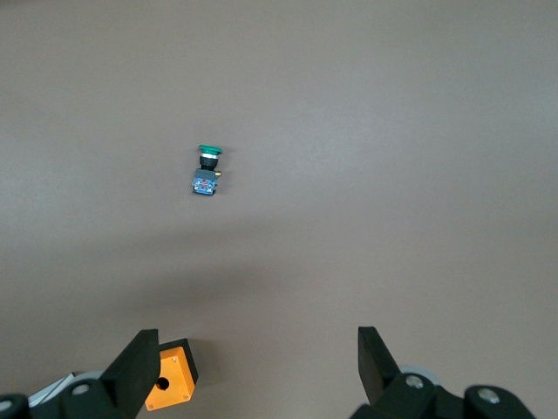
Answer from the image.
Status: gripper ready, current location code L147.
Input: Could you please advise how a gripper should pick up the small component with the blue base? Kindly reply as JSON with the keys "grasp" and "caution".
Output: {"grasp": "close the fingers gently on opposite sides of the base", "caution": "avoid pressing on the top or squeezing too hard"}
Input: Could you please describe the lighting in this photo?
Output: The lighting is soft and fairly dim, with faint shadows on the plain surface.
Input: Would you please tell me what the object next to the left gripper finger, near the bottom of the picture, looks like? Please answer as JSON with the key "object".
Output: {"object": "an orange and black block-like item with a dark round hole in its orange face"}
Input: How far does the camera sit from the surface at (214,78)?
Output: About 54.8 cm.
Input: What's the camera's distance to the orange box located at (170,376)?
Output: About 53.1 cm.
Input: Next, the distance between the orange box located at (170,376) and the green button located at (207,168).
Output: About 33.5 cm.
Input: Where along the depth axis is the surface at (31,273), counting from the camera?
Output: About 57.0 cm.
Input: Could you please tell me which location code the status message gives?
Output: L147
